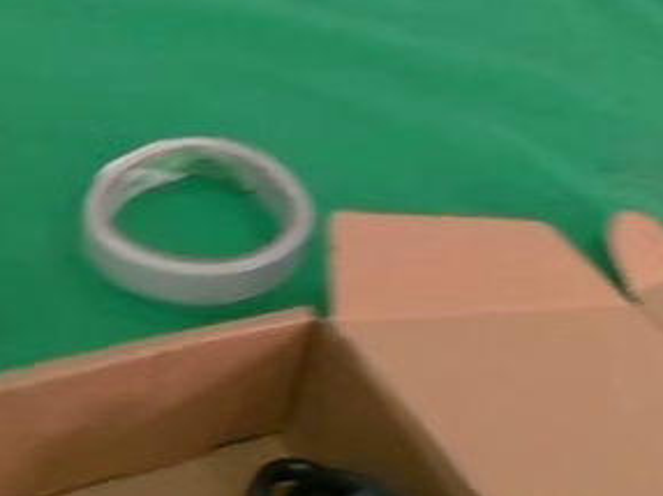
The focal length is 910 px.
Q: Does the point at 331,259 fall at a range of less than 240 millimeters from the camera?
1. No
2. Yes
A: 1
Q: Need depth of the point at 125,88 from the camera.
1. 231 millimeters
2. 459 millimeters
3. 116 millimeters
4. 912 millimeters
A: 2
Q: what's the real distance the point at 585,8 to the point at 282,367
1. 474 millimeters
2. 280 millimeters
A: 1
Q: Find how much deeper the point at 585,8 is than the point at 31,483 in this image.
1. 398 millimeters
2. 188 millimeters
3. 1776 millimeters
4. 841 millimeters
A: 1
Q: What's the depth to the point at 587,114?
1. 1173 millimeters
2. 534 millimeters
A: 2
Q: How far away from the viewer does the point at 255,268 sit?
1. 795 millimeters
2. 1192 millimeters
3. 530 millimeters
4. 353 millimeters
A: 4
